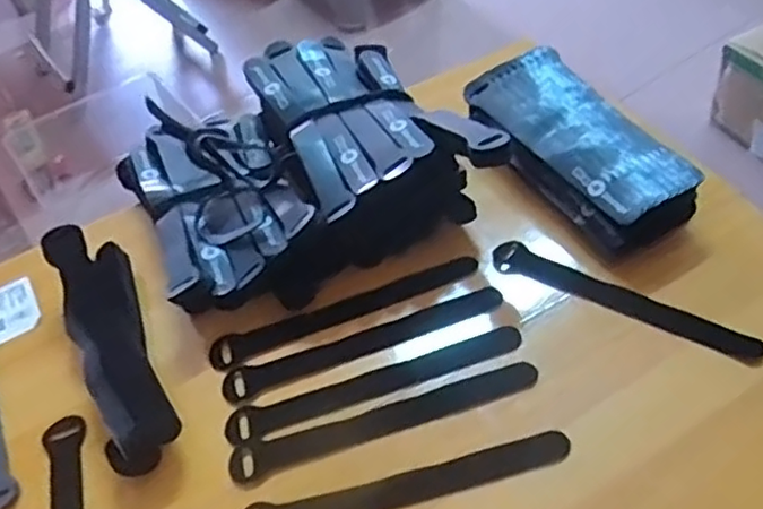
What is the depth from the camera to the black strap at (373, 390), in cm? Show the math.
Edges: (225, 431), (522, 339)
Real size across the view: about 20.5 cm
Apparent size = sqrt((522 - 225)^2 + (431 - 339)^2) = 311 px
Focal length: about 710 px
Depth = focal length * real size / apparent size = 710 * 20.5 / 311 = 46.8 cm
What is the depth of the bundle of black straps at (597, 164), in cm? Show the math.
Edges: (493, 66), (672, 230)
Real size across the view: about 19.4 cm
Apparent size = sqrt((672 - 493)^2 + (230 - 66)^2) = 243 px
Depth = focal length * real size / apparent size = 710 * 19.4 / 243 = 56.7 cm
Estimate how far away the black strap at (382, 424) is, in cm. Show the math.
Edges: (229, 469), (533, 366)
Real size across the view: about 20.5 cm
Apparent size = sqrt((533 - 229)^2 + (469 - 366)^2) = 321 px
Depth = focal length * real size / apparent size = 710 * 20.5 / 321 = 45.3 cm
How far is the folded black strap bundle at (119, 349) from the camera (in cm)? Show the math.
Edges: (70, 224), (149, 472)
Real size across the view: about 17.4 cm
Apparent size = sqrt((149 - 70)^2 + (472 - 224)^2) = 260 px
Depth = focal length * real size / apparent size = 710 * 17.4 / 260 = 47.5 cm
